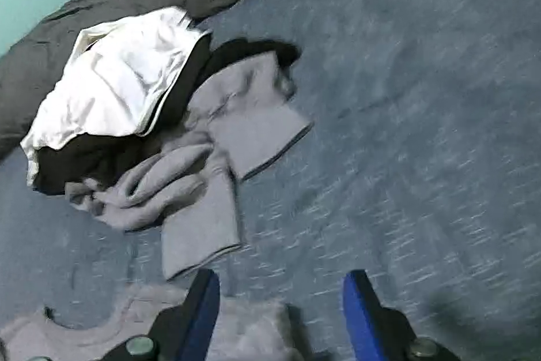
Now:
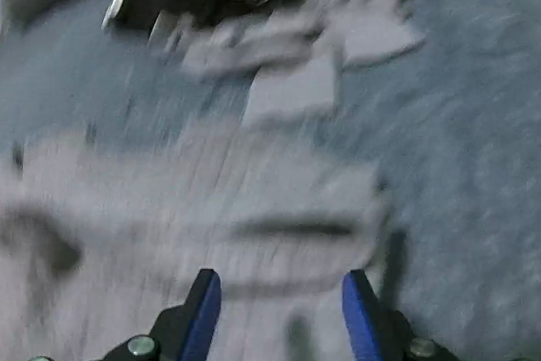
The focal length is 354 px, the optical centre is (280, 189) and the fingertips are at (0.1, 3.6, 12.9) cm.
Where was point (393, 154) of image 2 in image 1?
[305, 270]
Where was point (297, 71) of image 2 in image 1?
[197, 204]
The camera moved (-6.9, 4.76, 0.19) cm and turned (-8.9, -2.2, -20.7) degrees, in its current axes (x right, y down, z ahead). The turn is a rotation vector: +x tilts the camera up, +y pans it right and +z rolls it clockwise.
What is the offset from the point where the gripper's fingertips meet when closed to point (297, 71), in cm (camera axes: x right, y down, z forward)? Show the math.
Match in image 1: (197, 204)
Lens distortion: small
With the camera's turn undone = (197, 204) rotated by (8.9, 2.2, 20.7) degrees = (220, 122)
Parallax in x = 220 - 297 = -77 px
Pixels from centre = 220 - 280 = -60 px
Depth = (focal length * move right - pixels from centre * move ahead) / parallax = (354 * (-6.9) - (-60) * 0.19) / (-77) = (-2442.6 - (-11.4)) / (-77) = -2431.2 / (-77) = 31.6 cm
Right of the camera ~ 1.5 cm
Down from the camera ~ -10.9 cm
From the fingertips = (right, down, depth) - fingertips = (1.5, -10.9, 31.6) - (0.1, 3.6, 12.9) = (1.4, -14.5, 18.7) cm
Between the fingers? no
